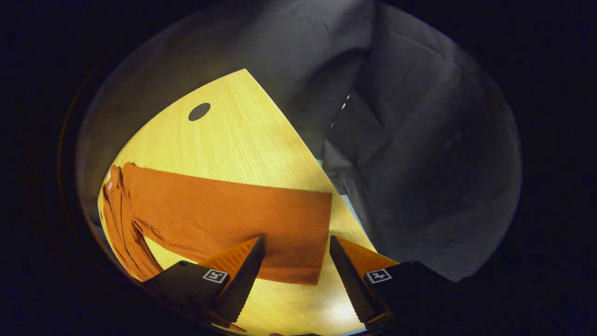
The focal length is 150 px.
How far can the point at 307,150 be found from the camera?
176mm

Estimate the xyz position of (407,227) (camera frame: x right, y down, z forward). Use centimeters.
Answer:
(43.4, 25.4, 44.0)

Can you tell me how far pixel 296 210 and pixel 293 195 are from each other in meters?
0.018

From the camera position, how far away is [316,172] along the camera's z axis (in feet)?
0.544

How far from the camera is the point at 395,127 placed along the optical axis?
40.0cm

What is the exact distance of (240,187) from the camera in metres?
0.160

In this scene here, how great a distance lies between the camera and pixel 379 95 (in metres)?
0.392

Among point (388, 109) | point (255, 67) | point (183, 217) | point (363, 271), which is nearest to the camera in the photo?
point (363, 271)

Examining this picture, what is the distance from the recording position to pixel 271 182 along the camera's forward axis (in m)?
0.162

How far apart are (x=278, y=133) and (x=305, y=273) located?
189 millimetres

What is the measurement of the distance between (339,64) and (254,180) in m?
0.497

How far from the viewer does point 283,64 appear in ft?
1.060

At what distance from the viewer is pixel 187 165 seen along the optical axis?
0.570ft

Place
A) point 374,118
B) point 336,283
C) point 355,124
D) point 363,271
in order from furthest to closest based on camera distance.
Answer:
point 355,124 > point 374,118 > point 336,283 > point 363,271

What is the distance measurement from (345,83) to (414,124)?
1.021 feet

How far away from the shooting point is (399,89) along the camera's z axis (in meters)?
0.303

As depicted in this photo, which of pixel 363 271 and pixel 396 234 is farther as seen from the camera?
pixel 396 234

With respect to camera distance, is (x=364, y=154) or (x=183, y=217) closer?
(x=183, y=217)

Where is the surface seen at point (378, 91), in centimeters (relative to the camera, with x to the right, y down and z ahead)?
(26.8, -30.9, 38.6)

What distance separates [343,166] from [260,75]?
0.711 m

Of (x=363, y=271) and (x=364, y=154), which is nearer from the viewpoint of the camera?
(x=363, y=271)

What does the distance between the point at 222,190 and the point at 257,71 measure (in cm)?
38.0

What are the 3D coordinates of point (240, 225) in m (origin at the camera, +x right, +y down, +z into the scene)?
(-0.063, 0.066, 0.143)
